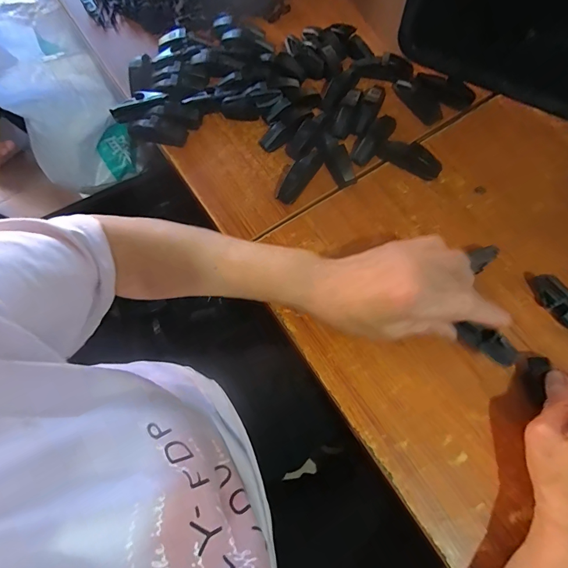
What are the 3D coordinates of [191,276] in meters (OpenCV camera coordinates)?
(-0.082, -0.006, 0.319)

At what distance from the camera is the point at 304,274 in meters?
0.305

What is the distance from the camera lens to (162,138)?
428 mm

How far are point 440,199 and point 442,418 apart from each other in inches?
8.95

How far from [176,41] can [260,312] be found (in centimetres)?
42.1

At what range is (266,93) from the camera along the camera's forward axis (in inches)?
16.99

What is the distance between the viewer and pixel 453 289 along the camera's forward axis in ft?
0.915

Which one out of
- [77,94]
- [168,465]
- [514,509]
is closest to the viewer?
[168,465]

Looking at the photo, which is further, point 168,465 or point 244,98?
point 244,98

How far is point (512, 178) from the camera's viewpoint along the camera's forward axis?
40.8 cm

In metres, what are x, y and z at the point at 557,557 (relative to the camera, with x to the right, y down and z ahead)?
(0.189, 0.189, 0.250)

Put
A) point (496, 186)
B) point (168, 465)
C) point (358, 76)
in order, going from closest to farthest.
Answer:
point (168, 465) < point (496, 186) < point (358, 76)

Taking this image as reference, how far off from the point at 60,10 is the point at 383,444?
0.886m

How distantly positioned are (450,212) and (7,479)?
416 mm

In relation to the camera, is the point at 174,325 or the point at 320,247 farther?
the point at 174,325

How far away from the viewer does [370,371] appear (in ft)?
1.095

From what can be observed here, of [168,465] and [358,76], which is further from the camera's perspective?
[358,76]

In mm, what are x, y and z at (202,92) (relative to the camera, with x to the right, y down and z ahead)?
(-99, -232, 439)

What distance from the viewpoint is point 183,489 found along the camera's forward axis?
0.245 m

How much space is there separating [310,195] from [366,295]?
163 mm

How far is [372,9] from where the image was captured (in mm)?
574

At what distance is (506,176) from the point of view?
409 millimetres

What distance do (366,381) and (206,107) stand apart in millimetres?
363
